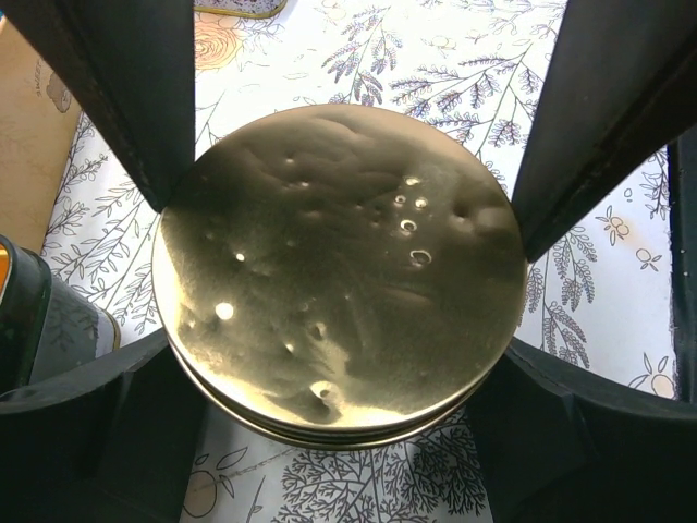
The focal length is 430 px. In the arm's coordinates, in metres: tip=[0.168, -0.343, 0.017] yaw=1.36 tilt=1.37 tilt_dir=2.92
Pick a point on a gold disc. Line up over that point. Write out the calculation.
Gold disc: at (339, 274)
Going straight down, the gripper lands at: (335, 317)
Gap right in the picture ≈ 0.000 m
Gap up in the picture ≈ -0.014 m (measured parallel to the ground, though from here the point appears above the landing spot)
Picture right, in the arm's axes = (cos(yaw), sin(yaw)) = (cos(1.36), sin(1.36)) = (0.209, 0.978)
Picture up, in the arm's axes = (-sin(yaw), cos(yaw)) = (-0.978, 0.209)
Move = gap right × picture right + gap up × picture up = 0.000 × (0.209, 0.978) + (-0.014) × (-0.978, 0.209) = (0.014, -0.003) m
Target = tip + move = (0.168, -0.343) + (0.014, -0.003) = (0.182, -0.346) m
Length of the move = √(0.014² + (-0.003)²) = 0.014 m
Lined up to begin with (within 0.02 m)? 0.014 < 0.02, so yes
